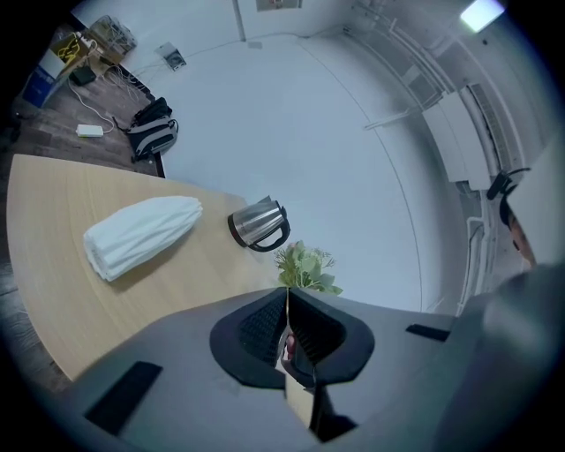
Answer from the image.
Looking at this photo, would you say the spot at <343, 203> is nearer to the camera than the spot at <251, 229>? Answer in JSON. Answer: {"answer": false}
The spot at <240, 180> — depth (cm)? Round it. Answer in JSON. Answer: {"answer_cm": 96}
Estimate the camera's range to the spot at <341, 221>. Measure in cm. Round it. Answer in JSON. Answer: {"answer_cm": 100}
